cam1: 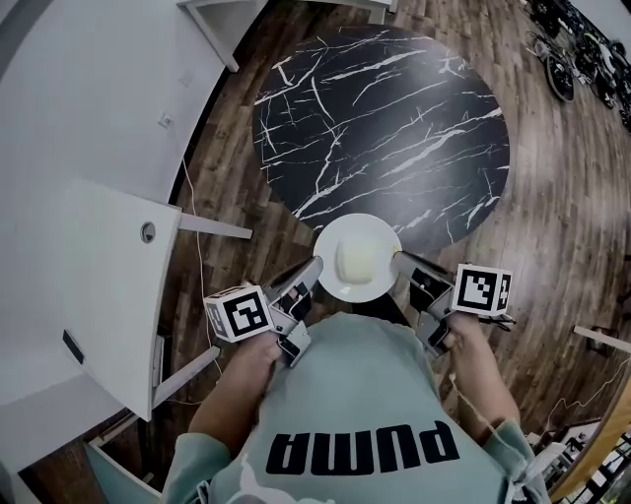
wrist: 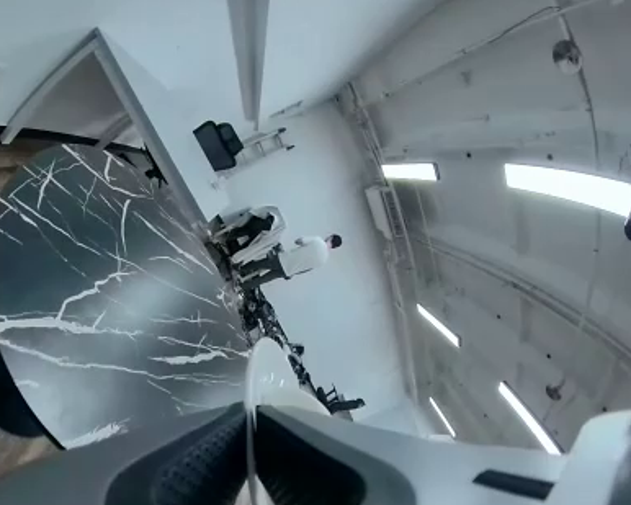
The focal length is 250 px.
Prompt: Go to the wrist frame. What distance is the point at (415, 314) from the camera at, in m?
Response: about 5.55 meters

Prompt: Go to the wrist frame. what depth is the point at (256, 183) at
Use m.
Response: about 4.35 meters

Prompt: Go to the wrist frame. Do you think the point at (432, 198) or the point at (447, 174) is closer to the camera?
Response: the point at (447, 174)

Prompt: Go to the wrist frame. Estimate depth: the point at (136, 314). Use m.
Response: about 0.33 meters

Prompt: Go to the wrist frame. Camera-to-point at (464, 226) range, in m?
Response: about 3.46 meters

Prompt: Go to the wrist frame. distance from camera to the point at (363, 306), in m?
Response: about 5.53 meters

